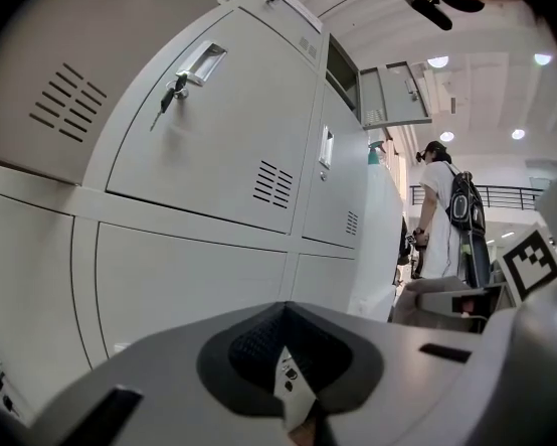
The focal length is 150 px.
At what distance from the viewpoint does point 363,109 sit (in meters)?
0.487

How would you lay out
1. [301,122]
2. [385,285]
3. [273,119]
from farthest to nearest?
[385,285]
[301,122]
[273,119]

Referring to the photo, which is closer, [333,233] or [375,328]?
[375,328]

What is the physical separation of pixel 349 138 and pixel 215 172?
16.09 inches

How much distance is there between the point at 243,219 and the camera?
0.204 meters

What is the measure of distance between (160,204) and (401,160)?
6.386 meters

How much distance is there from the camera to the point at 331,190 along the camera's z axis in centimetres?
33.7

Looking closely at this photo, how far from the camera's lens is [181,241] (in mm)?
155

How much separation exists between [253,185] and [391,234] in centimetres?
63.2

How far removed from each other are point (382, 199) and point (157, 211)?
58.4 centimetres

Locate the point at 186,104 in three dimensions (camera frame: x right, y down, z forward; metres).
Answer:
(-0.113, -0.147, 0.146)

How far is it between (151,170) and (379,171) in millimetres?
625

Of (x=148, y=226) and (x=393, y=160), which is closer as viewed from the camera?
(x=148, y=226)

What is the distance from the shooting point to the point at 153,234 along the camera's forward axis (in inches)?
5.37

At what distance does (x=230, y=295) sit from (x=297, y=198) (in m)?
0.189

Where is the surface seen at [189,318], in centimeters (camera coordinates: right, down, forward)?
(-11.4, 11.9, 15.7)

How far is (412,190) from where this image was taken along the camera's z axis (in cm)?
474.2

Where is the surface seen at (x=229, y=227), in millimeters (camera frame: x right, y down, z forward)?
(-63, 5, 192)

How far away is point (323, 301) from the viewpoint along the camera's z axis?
33.4 centimetres

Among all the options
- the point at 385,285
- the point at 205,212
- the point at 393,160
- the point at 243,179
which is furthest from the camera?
the point at 393,160

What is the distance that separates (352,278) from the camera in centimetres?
43.0

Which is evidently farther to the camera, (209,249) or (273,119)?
(273,119)

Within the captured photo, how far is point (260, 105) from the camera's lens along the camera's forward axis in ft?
0.691
